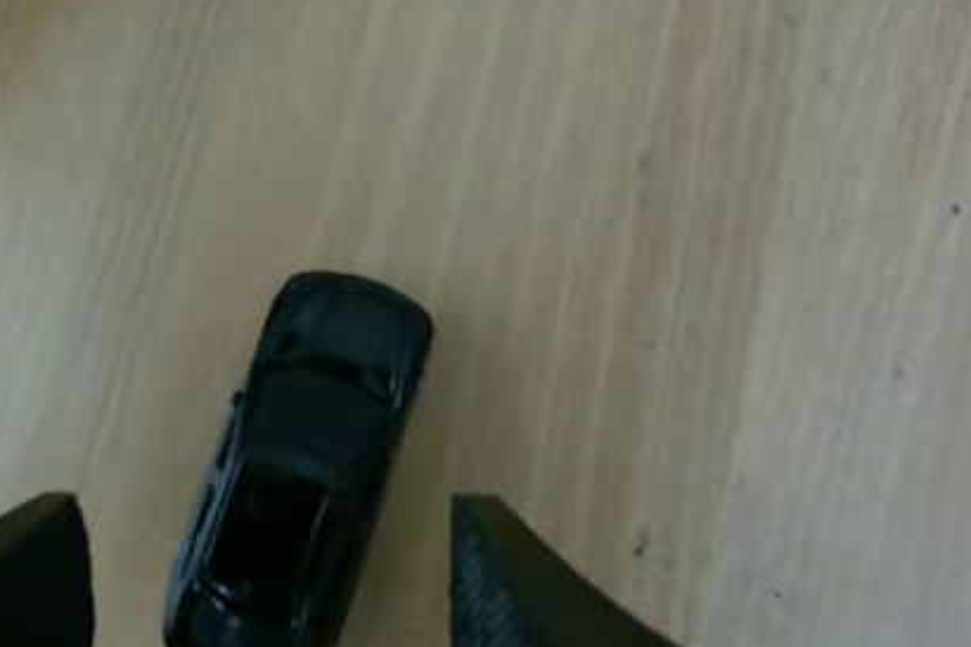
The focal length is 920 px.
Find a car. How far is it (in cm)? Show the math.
Location: (280, 524)
Edges: (217, 459), (374, 512)
Apparent size = √((374 − 217)² + (512 − 459)²) = 166 px
Physical size ≈ 2.6 cm
Distance from the camera = focal length × physical size ÷ apparent size = 920 × 2.6 ÷ 166 = 14.4 cm
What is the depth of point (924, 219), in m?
0.159
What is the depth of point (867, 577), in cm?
15.0
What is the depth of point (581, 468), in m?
0.158
